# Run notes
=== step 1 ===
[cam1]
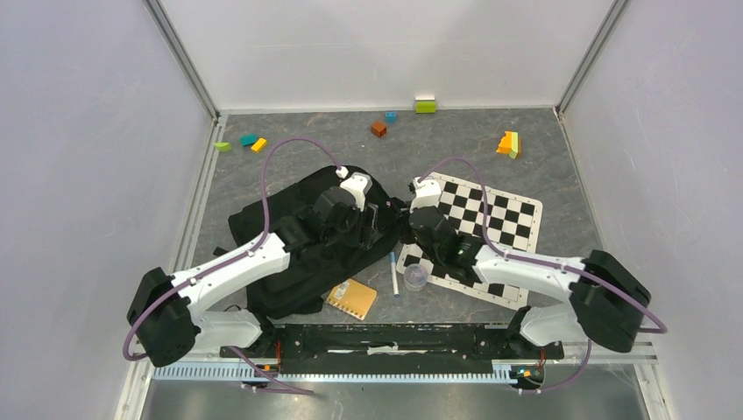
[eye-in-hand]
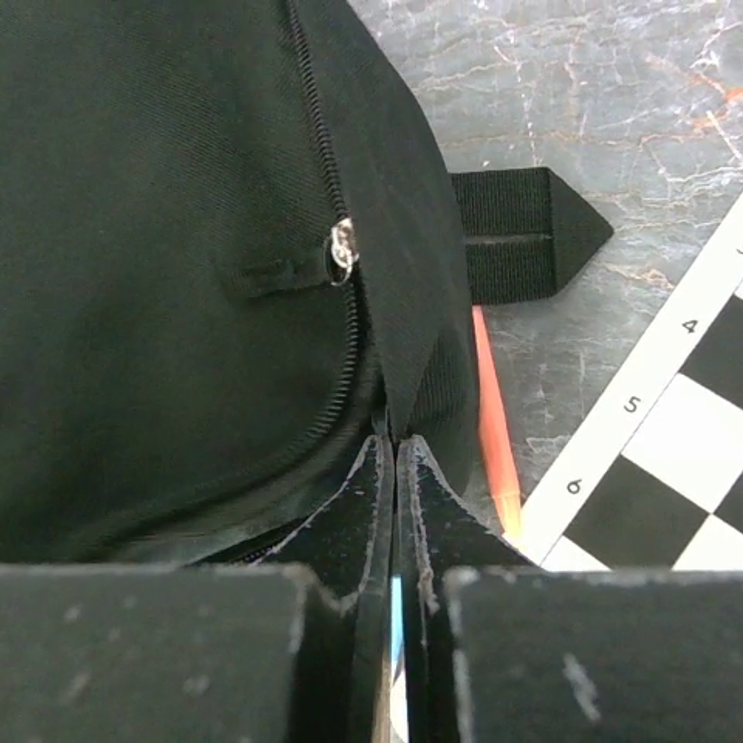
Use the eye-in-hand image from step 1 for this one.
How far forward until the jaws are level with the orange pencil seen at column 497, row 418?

6.8 cm

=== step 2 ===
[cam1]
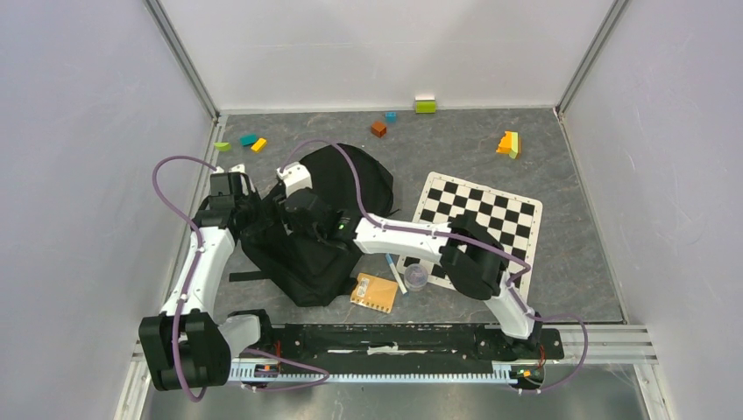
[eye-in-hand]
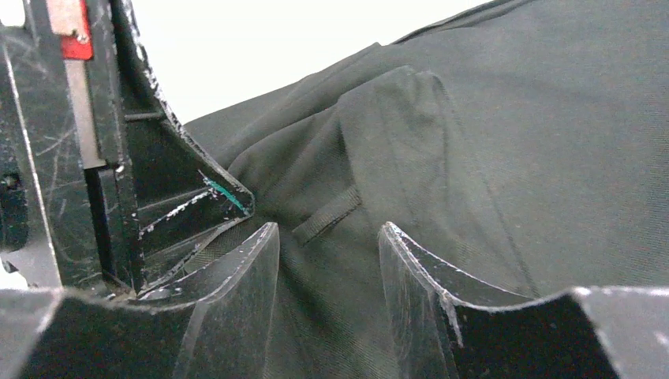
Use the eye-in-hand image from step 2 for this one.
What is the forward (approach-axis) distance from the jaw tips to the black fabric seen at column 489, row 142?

5.0 cm

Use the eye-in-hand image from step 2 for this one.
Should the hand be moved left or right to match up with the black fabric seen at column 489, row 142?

right

